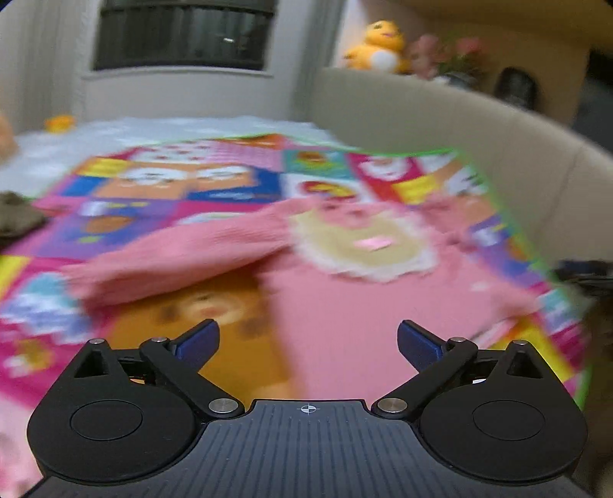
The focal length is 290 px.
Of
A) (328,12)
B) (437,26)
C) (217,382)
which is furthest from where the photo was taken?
(328,12)

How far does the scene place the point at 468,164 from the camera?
23.65 inches

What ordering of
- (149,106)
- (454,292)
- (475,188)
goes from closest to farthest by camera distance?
(454,292) < (475,188) < (149,106)

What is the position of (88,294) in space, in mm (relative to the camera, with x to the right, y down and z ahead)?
(-192, 35, 194)

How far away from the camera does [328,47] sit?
4.285 ft

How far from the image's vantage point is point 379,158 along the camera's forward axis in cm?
75.7

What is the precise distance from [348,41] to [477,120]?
98.6 cm

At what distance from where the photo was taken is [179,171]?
54.4 cm

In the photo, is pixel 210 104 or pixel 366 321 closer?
pixel 366 321

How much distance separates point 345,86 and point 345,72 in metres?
0.081

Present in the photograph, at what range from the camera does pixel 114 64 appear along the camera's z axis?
1330 millimetres

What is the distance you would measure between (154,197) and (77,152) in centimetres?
45.9

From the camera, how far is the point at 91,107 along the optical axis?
1.373 m

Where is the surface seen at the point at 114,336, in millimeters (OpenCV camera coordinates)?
(-161, 67, 191)

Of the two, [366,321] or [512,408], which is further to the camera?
[366,321]

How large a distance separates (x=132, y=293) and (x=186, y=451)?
0.218 metres

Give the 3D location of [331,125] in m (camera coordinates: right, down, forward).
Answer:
(0.099, -0.560, 1.146)

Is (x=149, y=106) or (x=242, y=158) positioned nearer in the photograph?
(x=242, y=158)

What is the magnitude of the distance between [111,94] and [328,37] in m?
1.502

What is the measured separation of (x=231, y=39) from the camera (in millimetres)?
1619

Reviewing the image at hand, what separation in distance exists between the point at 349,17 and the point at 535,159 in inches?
48.37

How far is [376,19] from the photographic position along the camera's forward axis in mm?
1094

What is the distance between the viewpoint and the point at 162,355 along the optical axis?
0.079 meters
